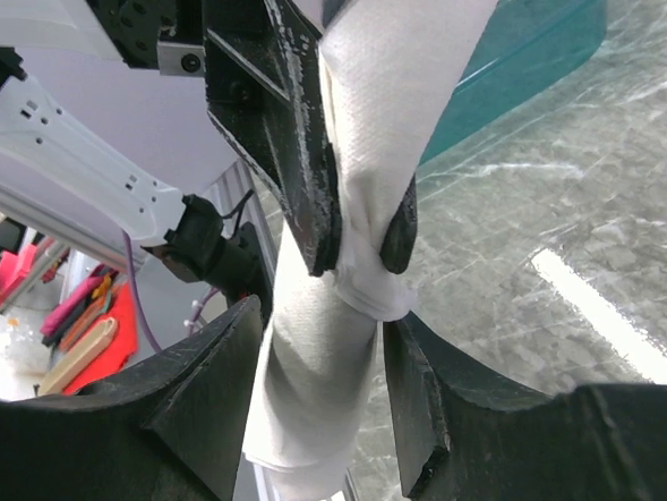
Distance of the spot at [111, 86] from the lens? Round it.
68cm
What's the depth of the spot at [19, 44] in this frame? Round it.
27cm
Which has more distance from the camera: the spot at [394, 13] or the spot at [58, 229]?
the spot at [58, 229]
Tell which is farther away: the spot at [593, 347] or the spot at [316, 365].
the spot at [593, 347]
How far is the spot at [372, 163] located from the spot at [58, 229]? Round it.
84cm
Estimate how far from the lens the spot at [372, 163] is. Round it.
8cm
